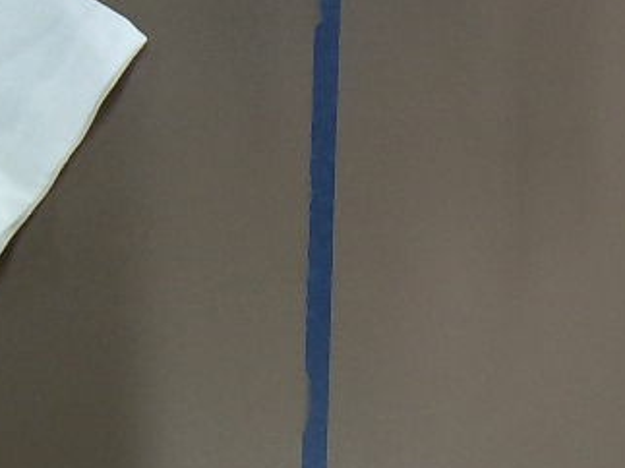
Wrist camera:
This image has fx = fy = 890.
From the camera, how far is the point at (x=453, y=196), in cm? 35.5
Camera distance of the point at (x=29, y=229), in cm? 35.5
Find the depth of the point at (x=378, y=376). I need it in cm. 35.3
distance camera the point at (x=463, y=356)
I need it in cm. 35.3
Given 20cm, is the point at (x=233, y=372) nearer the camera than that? No.
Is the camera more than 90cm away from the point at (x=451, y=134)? No.
